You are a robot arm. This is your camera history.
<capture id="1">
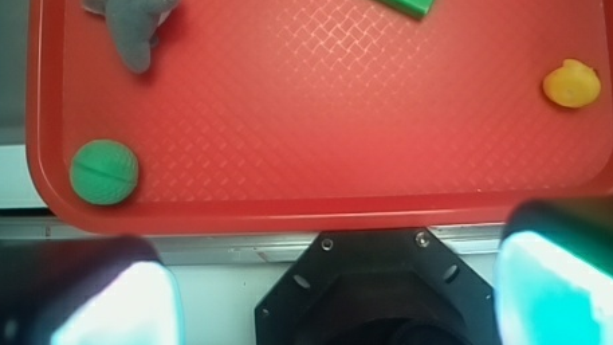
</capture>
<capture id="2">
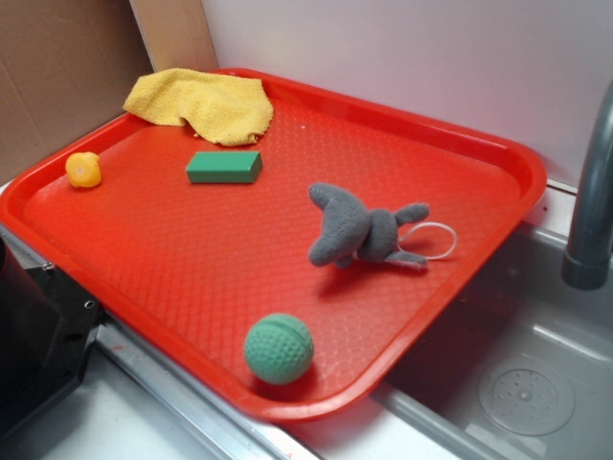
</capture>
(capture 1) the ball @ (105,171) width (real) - 4.1cm
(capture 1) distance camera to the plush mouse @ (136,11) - 26.4cm
